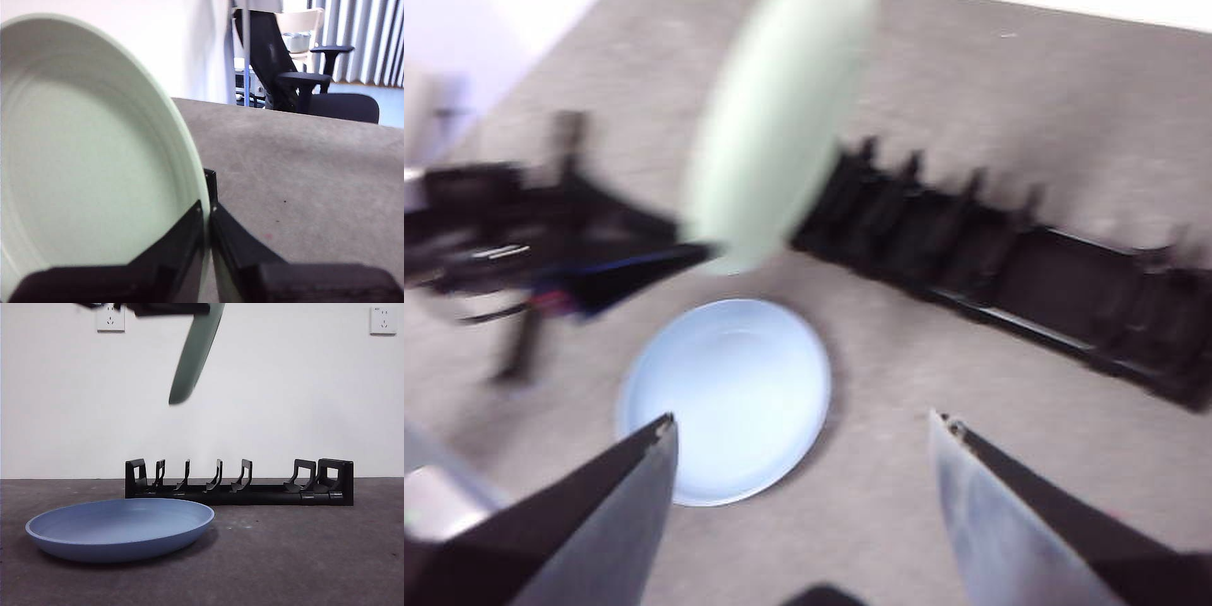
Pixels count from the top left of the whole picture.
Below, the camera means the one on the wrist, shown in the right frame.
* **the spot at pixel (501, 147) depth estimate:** 855 mm
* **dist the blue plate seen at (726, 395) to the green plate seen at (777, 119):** 290 mm
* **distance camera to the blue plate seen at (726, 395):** 584 mm
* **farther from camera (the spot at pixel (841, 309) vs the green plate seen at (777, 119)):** the spot at pixel (841, 309)
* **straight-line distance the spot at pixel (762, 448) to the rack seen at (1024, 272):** 286 mm
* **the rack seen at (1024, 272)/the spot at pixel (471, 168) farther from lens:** the rack seen at (1024, 272)
